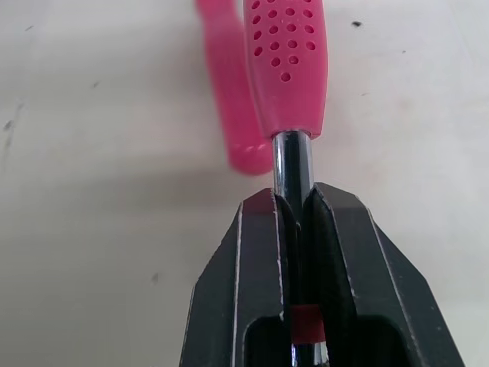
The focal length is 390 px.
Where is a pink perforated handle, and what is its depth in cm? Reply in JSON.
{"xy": [286, 40], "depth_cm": 10.1}
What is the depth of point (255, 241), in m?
0.07
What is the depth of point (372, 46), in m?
0.16
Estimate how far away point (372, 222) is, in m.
0.07
